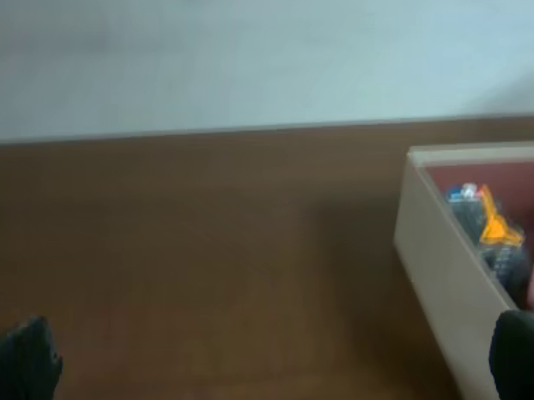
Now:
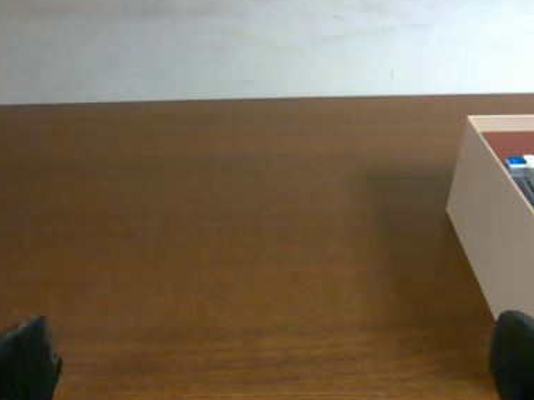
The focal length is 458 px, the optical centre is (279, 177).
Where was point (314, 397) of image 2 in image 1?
out of view
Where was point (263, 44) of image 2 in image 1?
[212, 77]
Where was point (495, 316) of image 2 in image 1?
[443, 347]
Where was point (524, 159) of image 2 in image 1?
[463, 191]
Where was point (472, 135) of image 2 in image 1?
[413, 170]
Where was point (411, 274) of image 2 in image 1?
[361, 308]
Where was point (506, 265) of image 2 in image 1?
[450, 298]
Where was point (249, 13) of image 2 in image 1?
[196, 48]
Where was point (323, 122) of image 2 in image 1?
[274, 154]
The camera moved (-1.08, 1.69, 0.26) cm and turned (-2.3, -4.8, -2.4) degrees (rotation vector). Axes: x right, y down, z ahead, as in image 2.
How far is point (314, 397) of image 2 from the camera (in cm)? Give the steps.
Match in image 1: out of view, so can't triangulate
Estimated depth ≈ 25.9 cm
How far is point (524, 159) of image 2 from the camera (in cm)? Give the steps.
Match in image 1: (463, 191)
Lens distortion: small
Corrected for the turn = (463, 191) rotated by (2.3, 4.8, 2.4) degrees = (509, 182)
Parallax in y = 182 − 159 = 23 px
Pixels from centre = 182 − 177 = 5 px
Depth = (focal length × move down − pixels from centre × move ahead) ÷ parallax = (458 × 1.69 − 5 × 0.26) ÷ 23 = (774.02 − 1.3) ÷ 23 = 772.72 ÷ 23 = 33.6 cm
